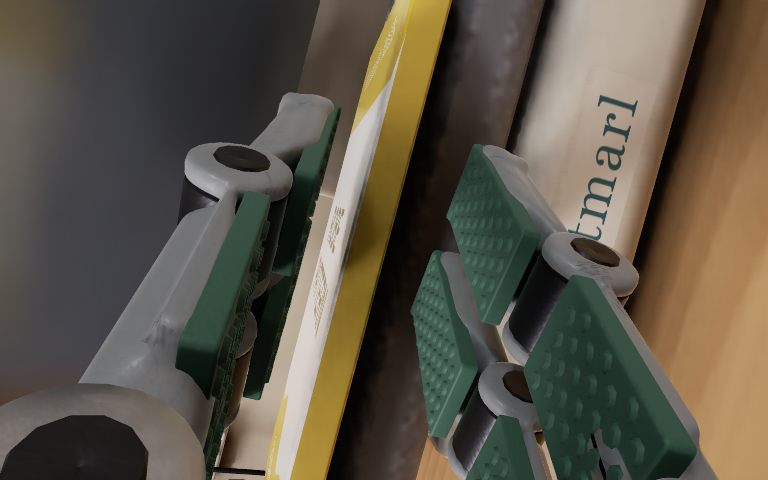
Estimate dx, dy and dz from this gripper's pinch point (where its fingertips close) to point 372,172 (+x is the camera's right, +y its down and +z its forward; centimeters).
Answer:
(-0.2, -1.9, 1.1)

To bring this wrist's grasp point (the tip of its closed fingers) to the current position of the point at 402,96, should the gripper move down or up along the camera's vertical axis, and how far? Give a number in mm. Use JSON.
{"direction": "up", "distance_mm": 38}

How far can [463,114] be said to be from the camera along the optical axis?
16.8 centimetres

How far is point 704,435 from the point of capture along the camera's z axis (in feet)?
0.501

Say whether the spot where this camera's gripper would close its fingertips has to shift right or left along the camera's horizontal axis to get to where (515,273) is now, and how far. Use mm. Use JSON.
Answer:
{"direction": "right", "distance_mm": 24}

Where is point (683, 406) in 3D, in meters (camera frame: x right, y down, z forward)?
(0.033, 0.019, 0.064)

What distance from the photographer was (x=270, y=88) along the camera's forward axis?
37.2 centimetres

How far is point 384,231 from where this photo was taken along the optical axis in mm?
142

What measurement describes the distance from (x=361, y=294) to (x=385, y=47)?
87 millimetres

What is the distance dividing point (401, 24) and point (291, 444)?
0.114 meters

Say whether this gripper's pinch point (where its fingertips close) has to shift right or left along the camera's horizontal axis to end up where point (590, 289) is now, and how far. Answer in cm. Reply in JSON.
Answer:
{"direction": "right", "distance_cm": 3.1}

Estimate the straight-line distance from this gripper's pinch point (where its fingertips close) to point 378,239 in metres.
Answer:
0.013

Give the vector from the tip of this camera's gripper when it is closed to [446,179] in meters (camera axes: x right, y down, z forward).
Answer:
(0.019, -0.020, 0.039)

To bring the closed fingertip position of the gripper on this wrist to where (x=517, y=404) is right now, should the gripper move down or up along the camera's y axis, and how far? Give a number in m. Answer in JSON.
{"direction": "down", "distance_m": 0.027}

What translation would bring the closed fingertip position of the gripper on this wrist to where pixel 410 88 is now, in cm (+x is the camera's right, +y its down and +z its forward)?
(0.8, -4.0, 1.1)

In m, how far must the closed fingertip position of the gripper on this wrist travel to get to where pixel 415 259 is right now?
0.042

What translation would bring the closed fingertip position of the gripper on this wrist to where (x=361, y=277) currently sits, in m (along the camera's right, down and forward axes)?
(-0.005, 0.007, 0.013)

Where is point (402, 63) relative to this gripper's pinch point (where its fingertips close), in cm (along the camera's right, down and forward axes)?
(0.6, -4.5, 1.0)

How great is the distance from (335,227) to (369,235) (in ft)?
0.214

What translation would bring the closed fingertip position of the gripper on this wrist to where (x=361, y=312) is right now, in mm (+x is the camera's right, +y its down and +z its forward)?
(-5, 16, 14)
